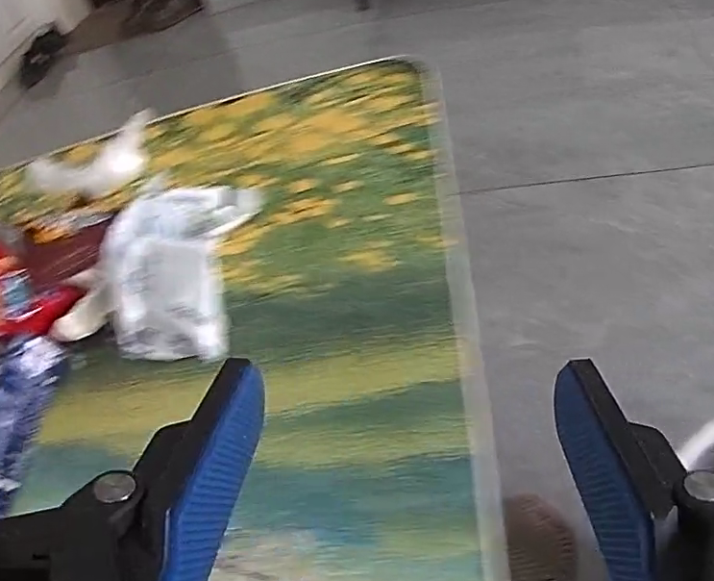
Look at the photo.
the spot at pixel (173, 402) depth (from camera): 11.1 inches
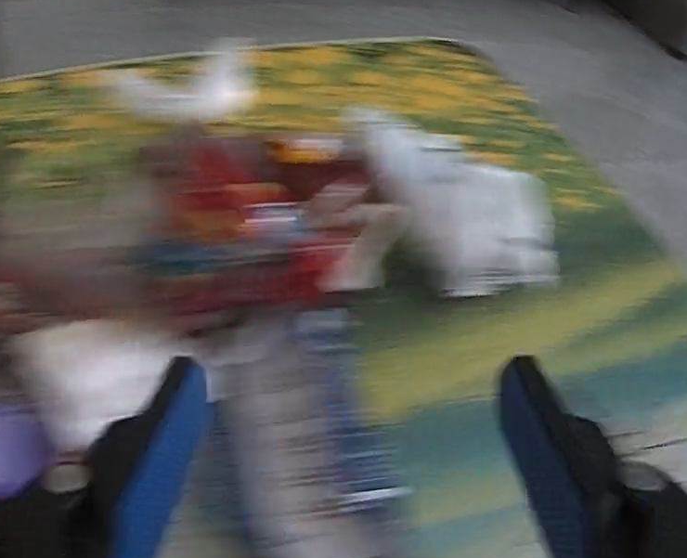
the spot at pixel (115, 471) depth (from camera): 3.1 inches
